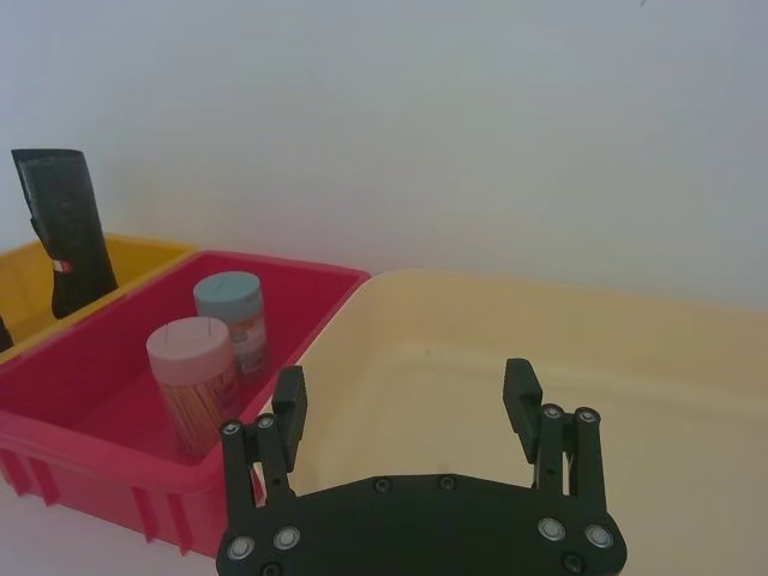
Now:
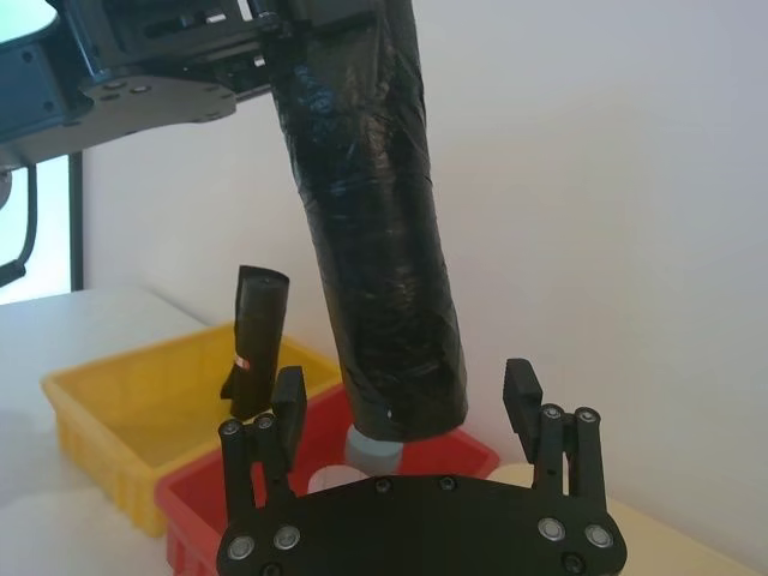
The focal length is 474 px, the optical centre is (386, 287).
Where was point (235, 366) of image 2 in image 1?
[56, 273]
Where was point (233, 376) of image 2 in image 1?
[57, 285]
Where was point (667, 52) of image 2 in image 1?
out of view
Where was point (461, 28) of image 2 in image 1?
out of view
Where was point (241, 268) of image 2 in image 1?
[15, 153]
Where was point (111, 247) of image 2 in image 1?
out of view
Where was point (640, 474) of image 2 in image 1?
[505, 249]
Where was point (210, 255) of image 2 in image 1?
[3, 177]
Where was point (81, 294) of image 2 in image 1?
out of view
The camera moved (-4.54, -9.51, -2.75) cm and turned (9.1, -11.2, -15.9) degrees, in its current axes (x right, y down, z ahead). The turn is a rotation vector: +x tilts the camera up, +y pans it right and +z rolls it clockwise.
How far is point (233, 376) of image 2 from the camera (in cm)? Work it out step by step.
In image 1: (57, 285)
Lens distortion: small
Corrected for the turn = (57, 285) rotated by (-9.1, 11.2, 15.9) degrees = (180, 287)
Shift in y = 287 − 376 = -89 px
Pixels from centre = 287 − 287 = 0 px
Depth = (focal length × move down − pixels from centre × move ahead) / shift = (474 × (-9.51) − 0 × (-2.75)) / (-89) = (-4507.74 − 0) / (-89) = -4507.74 / (-89) = 50.6 cm
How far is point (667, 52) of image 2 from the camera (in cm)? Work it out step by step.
In image 1: out of view, so can't triangulate
Estimated depth ≈ 33.1 cm
